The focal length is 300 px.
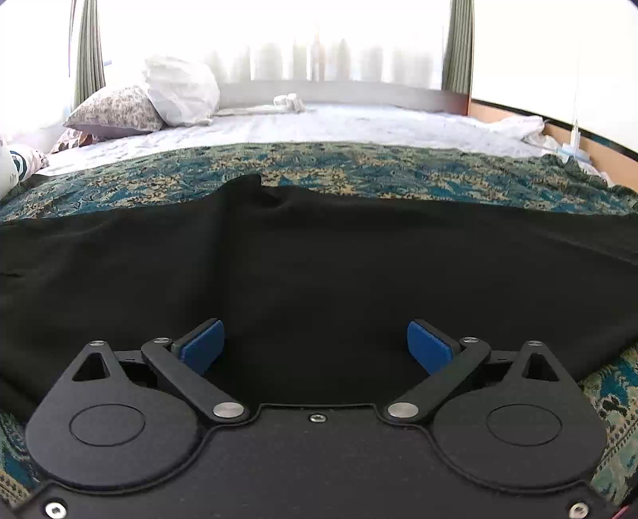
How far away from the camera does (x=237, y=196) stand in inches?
10.30

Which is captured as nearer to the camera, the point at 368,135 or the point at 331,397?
the point at 331,397

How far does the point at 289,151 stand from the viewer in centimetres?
49.4

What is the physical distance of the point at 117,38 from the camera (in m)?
1.052

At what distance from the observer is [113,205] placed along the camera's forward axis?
30.0cm

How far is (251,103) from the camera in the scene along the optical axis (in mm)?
1413

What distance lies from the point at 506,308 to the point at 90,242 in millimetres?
319

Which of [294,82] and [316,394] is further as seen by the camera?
[294,82]

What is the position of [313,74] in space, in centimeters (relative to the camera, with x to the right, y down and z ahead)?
(-1.8, -94.1, 138.3)

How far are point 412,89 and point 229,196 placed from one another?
1632 millimetres

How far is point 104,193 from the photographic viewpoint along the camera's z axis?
337 millimetres

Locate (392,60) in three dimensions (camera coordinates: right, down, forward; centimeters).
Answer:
(42.0, -107.3, 138.6)

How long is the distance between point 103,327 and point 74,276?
0.061 meters

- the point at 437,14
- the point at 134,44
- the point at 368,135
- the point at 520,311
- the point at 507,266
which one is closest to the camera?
the point at 520,311

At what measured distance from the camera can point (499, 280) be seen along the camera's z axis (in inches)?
7.29

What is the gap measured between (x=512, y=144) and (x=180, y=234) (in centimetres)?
93.4

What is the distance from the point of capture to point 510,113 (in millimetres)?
1089

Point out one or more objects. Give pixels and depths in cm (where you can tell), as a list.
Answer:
- bed (339, 124)
- teal patterned blanket (359, 172): 39.5 cm
